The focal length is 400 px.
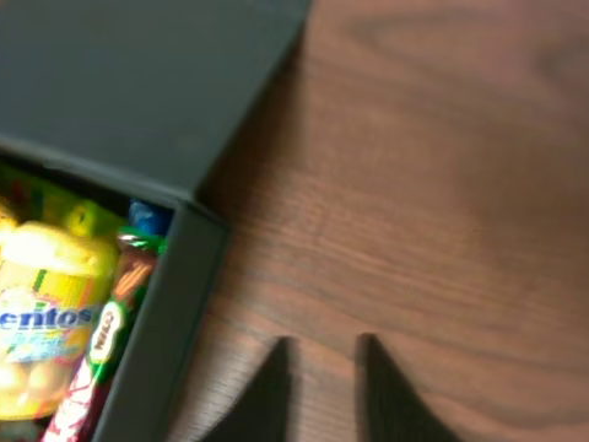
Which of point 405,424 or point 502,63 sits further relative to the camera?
point 502,63

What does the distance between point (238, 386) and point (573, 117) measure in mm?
289

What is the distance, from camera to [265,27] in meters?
0.277

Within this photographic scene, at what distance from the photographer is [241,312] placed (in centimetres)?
26.5

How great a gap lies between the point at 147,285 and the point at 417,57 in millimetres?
234

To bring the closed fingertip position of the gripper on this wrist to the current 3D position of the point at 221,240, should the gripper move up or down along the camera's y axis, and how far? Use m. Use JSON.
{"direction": "up", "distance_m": 0.022}

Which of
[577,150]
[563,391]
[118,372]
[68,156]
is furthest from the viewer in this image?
[577,150]

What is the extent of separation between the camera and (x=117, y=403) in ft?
0.621

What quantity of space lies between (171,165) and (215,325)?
0.115 meters

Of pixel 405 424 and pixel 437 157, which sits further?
pixel 437 157

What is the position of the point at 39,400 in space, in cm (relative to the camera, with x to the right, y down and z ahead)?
(-12.7, 9.0, 20.7)

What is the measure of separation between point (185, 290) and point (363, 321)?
0.112 meters

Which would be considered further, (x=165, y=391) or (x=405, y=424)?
(x=165, y=391)

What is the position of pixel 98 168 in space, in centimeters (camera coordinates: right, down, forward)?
(-9.7, -2.6, 20.5)

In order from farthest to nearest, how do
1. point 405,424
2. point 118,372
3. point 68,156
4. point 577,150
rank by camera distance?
point 577,150 > point 68,156 > point 118,372 > point 405,424

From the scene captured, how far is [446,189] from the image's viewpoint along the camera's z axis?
262mm

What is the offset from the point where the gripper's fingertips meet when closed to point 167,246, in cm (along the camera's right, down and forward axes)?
(-6.6, -2.2, 9.9)

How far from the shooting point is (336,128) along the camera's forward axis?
278 millimetres

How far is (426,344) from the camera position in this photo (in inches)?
9.75

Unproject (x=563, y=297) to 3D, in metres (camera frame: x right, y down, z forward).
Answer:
(0.173, 0.049, 0.242)

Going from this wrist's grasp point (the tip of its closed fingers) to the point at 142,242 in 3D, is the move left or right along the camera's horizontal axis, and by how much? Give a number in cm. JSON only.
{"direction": "left", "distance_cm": 8.7}

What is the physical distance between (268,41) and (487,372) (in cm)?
25.9

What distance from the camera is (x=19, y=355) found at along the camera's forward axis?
0.658ft

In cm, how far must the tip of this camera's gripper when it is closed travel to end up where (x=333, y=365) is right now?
16.9

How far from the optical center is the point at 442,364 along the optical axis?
244mm

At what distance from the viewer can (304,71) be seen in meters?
0.288

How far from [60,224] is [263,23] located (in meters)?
0.195
